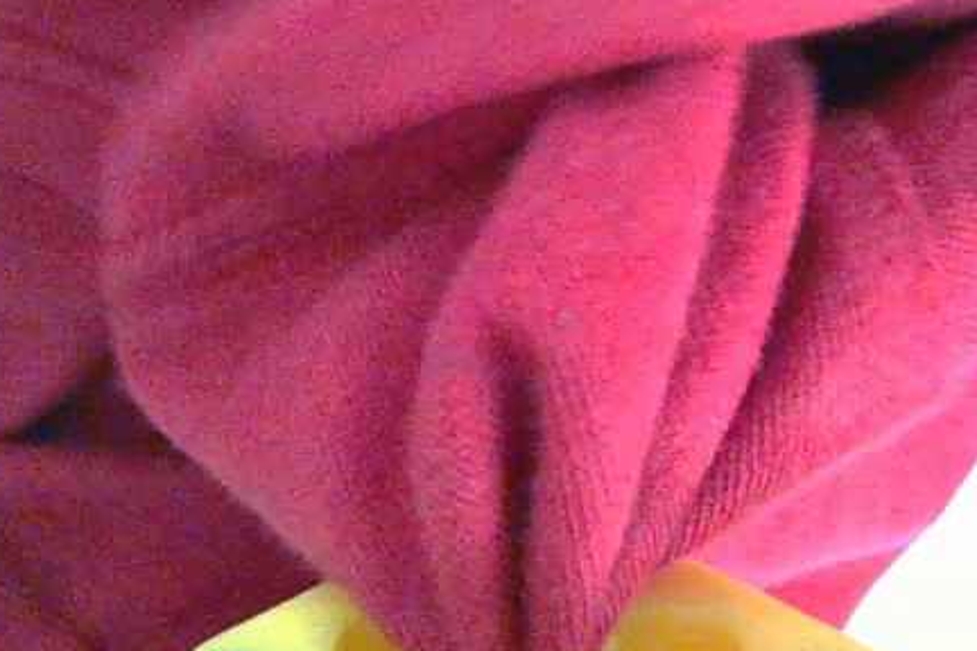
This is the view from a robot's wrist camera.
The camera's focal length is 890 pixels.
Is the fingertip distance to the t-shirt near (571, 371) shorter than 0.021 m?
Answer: nope
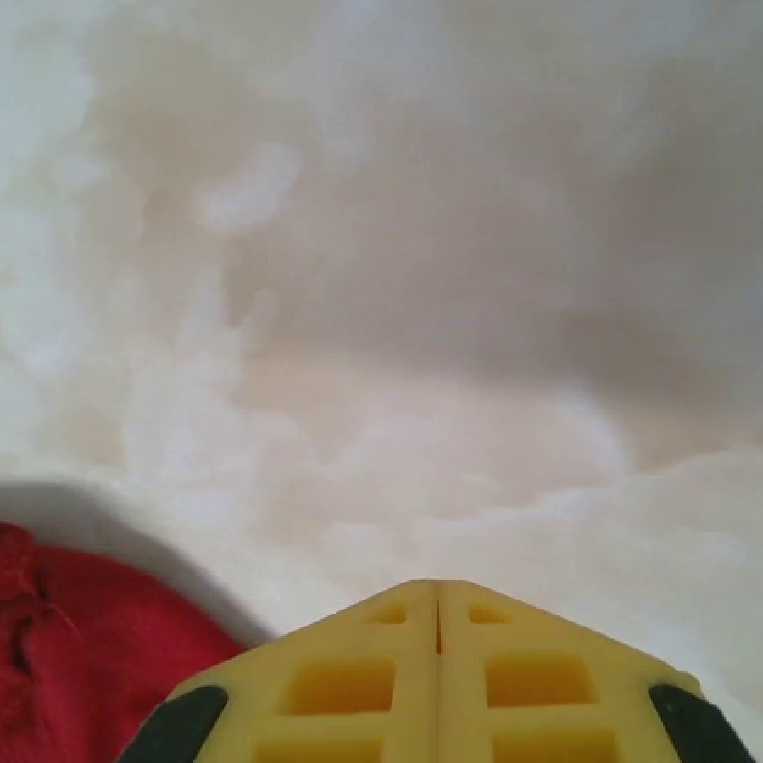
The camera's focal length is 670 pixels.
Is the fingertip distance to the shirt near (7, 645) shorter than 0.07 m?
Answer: nope
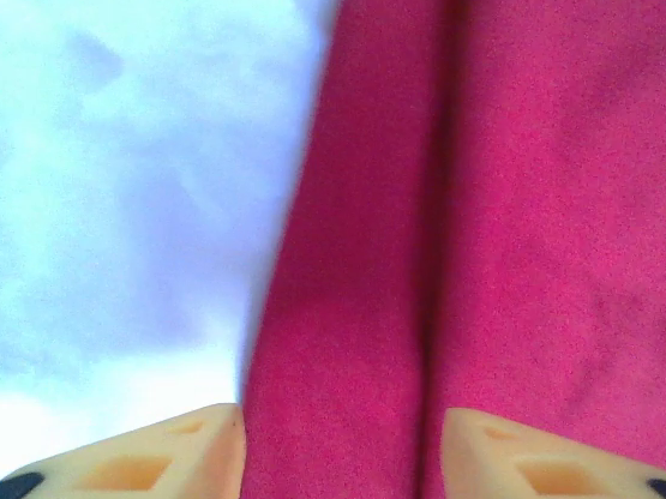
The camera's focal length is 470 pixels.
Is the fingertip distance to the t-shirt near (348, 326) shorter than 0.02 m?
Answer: nope
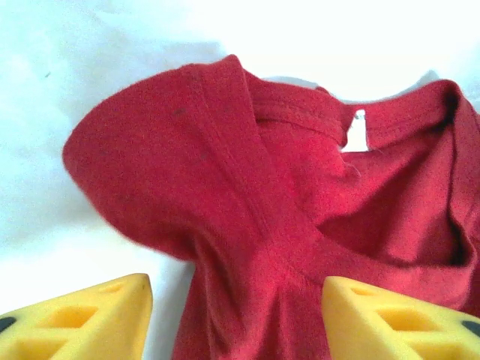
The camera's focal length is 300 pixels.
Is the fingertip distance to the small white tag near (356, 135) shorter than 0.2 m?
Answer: yep
